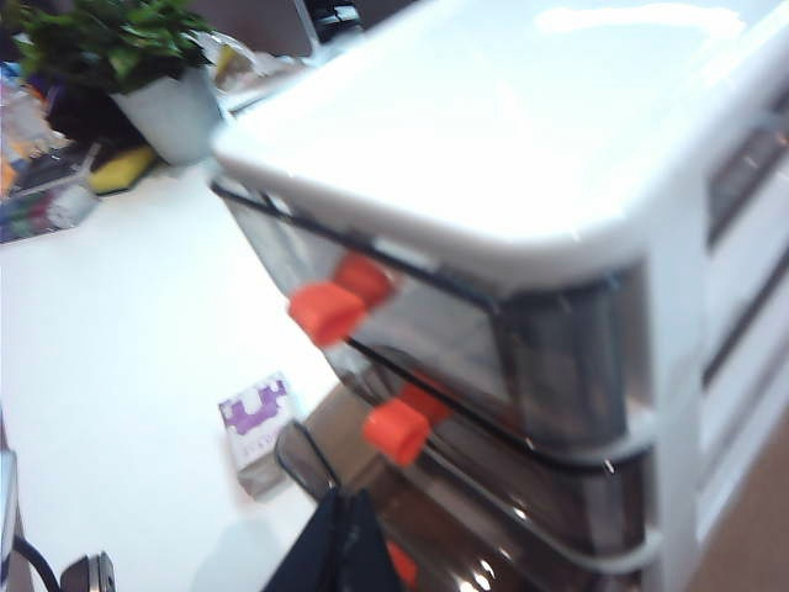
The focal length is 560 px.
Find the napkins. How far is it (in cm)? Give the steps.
Location: (255, 427)
Endpoints: (250, 386), (276, 485)
Size in pixels = sqrt((276 - 250)^2 + (485 - 386)^2) = 102 px
Actual size: about 7.4 cm
Depth = focal length * actual size / size in pixels = 560 * 7.4 / 102 = 40.6 cm
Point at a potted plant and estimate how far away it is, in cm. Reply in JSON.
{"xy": [171, 111], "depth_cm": 85.5}
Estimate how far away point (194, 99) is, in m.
0.866
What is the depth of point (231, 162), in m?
0.152
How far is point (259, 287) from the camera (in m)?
0.574
